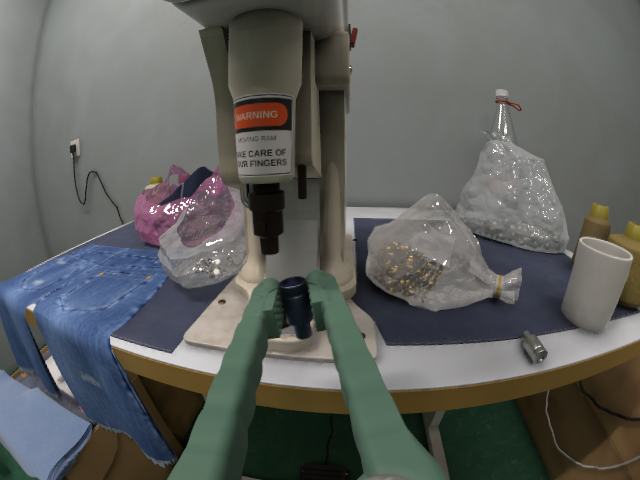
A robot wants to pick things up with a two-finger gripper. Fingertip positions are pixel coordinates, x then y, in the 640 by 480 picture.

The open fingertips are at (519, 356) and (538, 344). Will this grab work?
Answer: Yes

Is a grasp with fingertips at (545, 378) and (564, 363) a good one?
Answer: No

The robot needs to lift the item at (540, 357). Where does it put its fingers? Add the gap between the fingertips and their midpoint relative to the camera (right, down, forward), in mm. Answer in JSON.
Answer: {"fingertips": [[513, 330], [544, 371]], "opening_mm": 67, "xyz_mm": [203, 107, 197]}

